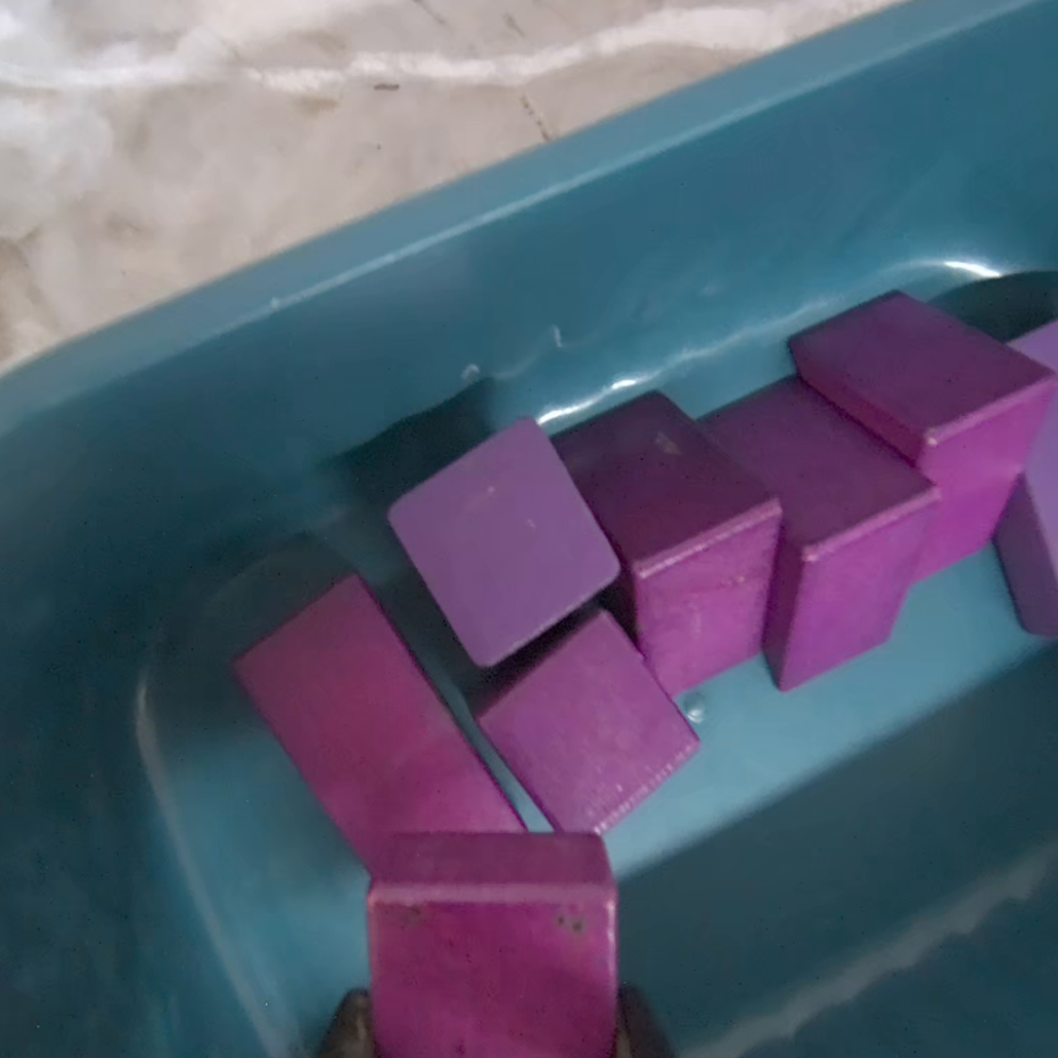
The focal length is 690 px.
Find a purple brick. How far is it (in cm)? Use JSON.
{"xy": [505, 542], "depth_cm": 11.1}
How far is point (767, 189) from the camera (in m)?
0.10
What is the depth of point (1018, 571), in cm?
14.4
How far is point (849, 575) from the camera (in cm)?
12.4
